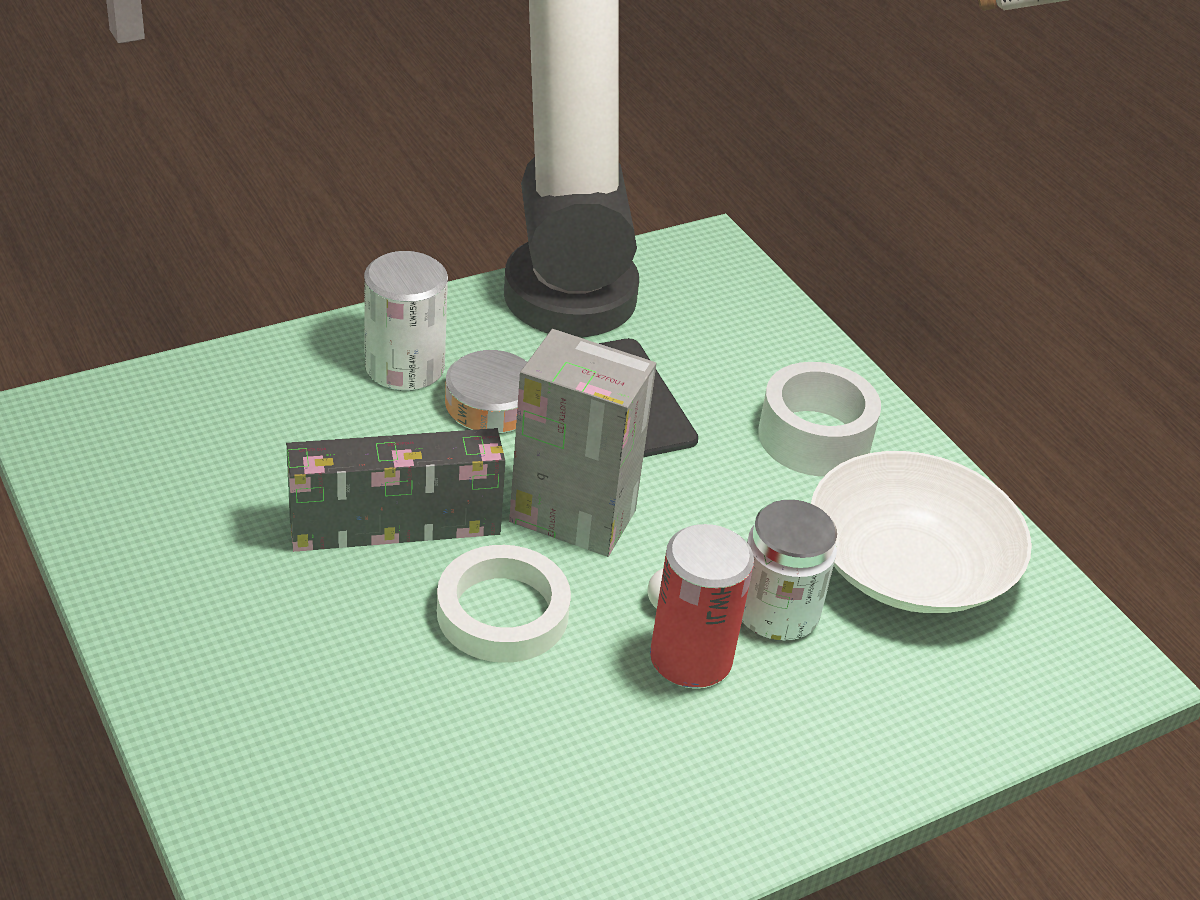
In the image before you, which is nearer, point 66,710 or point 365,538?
point 365,538

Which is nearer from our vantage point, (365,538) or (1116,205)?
(365,538)

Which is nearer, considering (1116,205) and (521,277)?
(521,277)

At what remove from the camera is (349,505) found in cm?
137.7

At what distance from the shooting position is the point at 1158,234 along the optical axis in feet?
10.278

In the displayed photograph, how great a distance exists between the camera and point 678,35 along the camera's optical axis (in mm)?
3541

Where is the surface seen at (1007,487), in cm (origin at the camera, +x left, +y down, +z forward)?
(-61.6, 5.7, 257.2)

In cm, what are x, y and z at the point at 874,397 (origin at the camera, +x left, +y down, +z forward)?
(-24.8, -4.7, 154.0)

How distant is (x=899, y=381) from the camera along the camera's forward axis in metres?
2.741

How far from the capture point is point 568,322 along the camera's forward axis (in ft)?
5.342

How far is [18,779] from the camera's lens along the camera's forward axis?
2026 mm

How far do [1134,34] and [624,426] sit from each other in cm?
280.3

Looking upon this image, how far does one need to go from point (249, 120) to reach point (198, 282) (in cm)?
50.7

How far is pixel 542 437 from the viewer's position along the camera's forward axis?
4.500 ft

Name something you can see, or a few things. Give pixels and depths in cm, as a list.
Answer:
- can (701, 605): 126.1 cm

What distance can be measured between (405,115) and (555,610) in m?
2.045

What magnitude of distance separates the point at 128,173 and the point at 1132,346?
1757 mm

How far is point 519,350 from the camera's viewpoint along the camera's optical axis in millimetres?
1623
